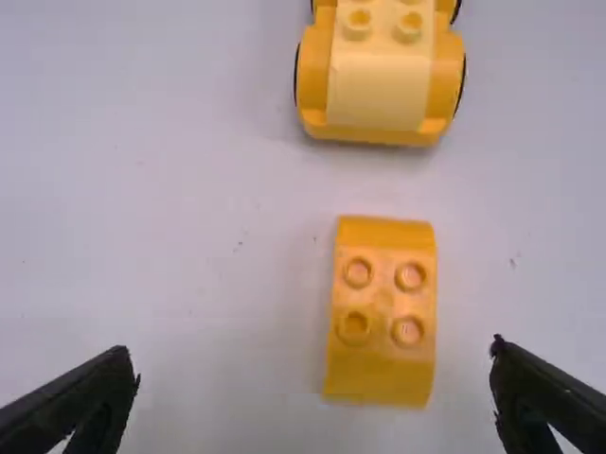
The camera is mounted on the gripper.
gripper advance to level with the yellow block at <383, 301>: 20 millimeters
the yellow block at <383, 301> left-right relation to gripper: Right
